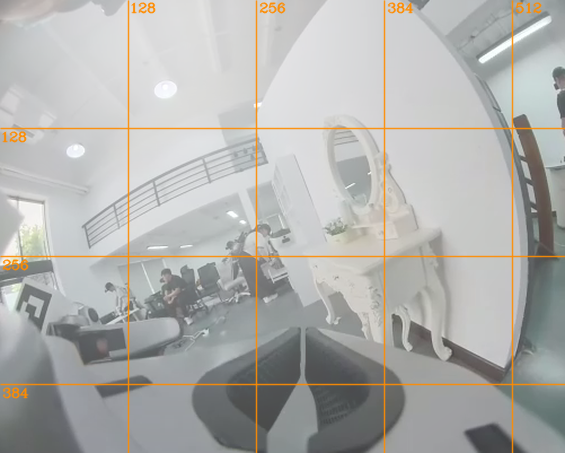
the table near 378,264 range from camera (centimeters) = 52
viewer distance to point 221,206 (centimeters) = 472
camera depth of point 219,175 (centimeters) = 448
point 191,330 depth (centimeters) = 272
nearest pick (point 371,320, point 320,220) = point 371,320
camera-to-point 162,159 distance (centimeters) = 435
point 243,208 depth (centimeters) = 460
